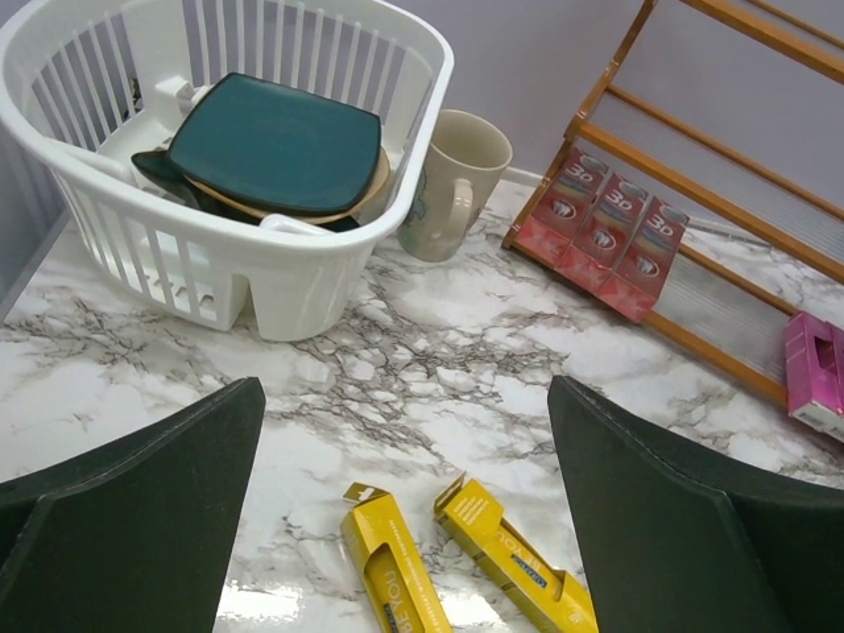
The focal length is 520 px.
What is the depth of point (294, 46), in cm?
60.9
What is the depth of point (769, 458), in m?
0.547
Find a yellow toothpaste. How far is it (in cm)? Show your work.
Pixel: (546, 594)
Edges: (498, 583), (532, 549)
Span in the image = √((532 − 498)² + (583 − 549)²) = 48 px
Actual span ≈ 3.7 cm
Depth = focal length × actual span / span in the image = 520 × 3.7 / 48 = 40.1 cm
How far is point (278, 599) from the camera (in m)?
0.351
